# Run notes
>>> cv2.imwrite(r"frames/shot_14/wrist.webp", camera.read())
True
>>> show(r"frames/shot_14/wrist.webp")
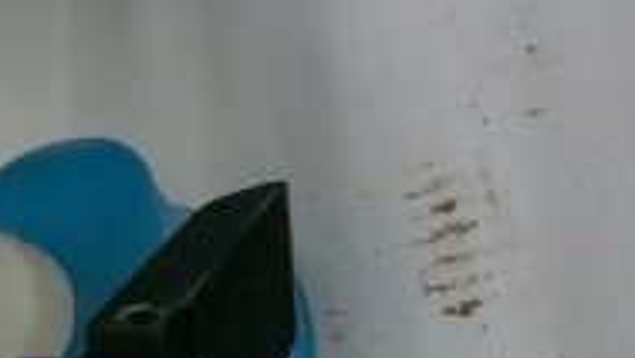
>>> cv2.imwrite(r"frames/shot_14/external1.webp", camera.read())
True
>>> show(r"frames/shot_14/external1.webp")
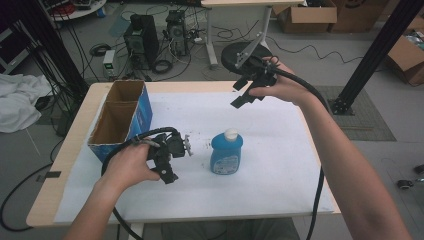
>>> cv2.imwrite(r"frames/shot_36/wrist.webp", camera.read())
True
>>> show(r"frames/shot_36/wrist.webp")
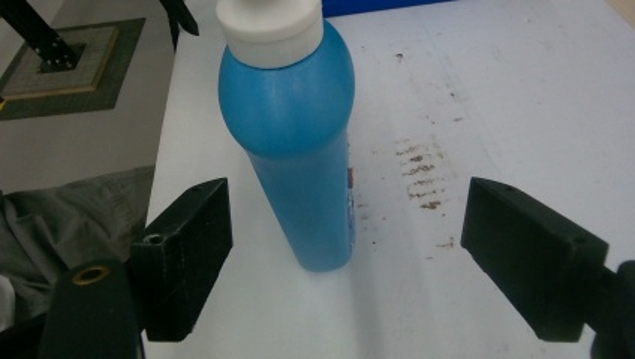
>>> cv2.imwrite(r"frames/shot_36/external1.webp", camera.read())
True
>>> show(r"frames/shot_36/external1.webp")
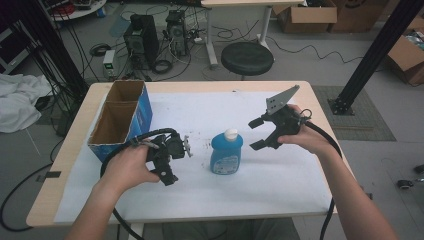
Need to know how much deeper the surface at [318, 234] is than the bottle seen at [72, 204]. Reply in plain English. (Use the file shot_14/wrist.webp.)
15.4 cm, approximately.
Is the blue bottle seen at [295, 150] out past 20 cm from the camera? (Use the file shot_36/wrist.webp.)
no
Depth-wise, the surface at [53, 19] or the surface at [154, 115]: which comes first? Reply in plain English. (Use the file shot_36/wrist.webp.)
Looks like the surface at [154, 115].
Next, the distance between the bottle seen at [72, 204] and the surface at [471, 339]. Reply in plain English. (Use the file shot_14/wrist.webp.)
I get 18.3 cm.
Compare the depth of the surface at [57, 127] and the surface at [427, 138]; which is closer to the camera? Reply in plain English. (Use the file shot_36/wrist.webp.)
The surface at [427, 138] is closest.
